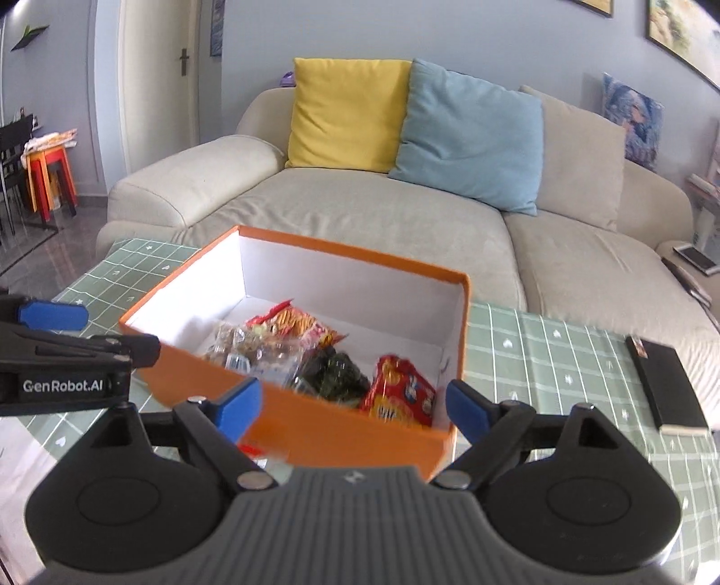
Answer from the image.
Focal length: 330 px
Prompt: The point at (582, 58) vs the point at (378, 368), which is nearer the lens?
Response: the point at (378, 368)

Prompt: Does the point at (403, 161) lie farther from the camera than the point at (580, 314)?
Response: yes

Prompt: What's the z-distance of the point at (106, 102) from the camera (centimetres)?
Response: 139.5 centimeters

